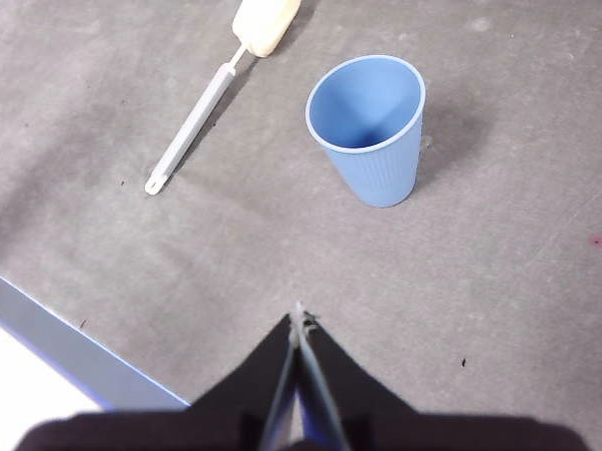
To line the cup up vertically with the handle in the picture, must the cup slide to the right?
no
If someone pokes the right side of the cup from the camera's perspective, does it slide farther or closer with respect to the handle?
closer
